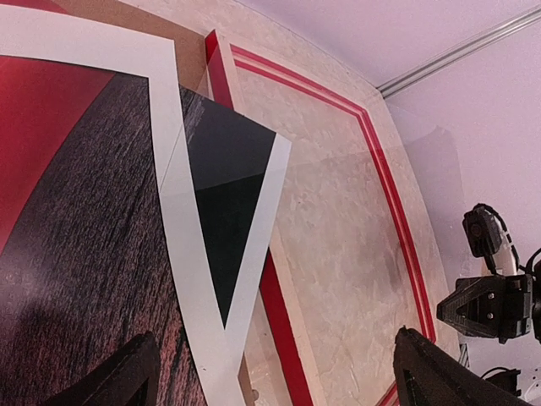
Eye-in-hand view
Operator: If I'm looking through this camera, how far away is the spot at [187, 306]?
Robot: 0.161 meters
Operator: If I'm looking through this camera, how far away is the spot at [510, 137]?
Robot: 0.549 meters
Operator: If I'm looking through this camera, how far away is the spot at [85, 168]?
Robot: 0.146 meters
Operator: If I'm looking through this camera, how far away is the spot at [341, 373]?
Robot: 0.244 meters
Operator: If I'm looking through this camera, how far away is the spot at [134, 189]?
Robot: 0.165 meters
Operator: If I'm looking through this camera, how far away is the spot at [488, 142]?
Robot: 0.592 meters
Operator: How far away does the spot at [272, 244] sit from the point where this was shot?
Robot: 0.212 meters
